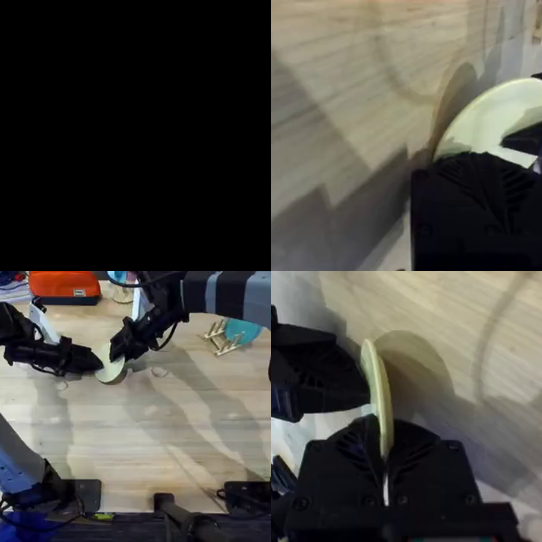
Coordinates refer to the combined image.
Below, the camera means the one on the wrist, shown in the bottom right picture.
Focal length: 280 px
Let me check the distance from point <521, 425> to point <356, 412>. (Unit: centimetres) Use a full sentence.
Point <521, 425> and point <356, 412> are 16.0cm apart.
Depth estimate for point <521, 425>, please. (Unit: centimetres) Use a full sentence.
The estimated depth of point <521, 425> from the camera is 17.2cm.
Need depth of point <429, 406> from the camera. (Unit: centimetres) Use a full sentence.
From the lens, point <429, 406> is about 21.4cm away.
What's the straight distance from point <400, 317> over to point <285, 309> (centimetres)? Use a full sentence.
distance from point <400, 317> to point <285, 309> is roughly 17.4cm
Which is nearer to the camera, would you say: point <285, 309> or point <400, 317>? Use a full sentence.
When point <285, 309> and point <400, 317> are compared by distance to the camera, the closer is point <400, 317>.
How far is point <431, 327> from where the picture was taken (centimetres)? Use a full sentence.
The camera is separated from point <431, 327> by 18.6cm.
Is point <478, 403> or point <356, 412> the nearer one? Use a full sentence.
Of point <356, 412> and point <478, 403>, the one nearer the lens is point <478, 403>.
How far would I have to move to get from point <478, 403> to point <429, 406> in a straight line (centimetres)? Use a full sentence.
From point <478, 403> to point <429, 406> it is 4.1cm.
